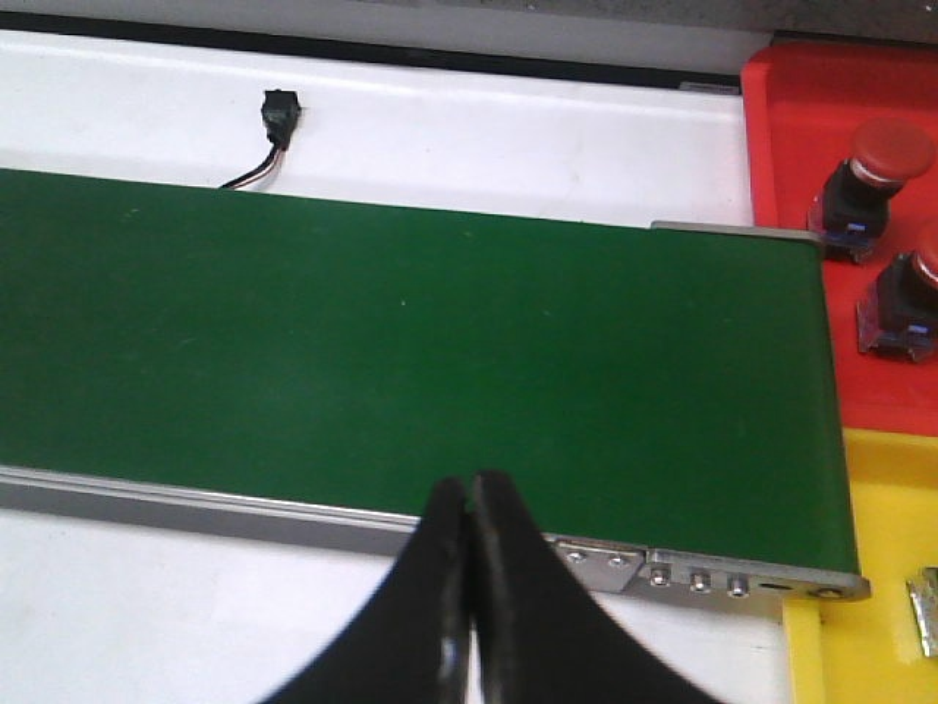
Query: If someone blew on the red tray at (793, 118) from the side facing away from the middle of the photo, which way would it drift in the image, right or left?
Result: left
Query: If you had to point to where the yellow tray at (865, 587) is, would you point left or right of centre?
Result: right
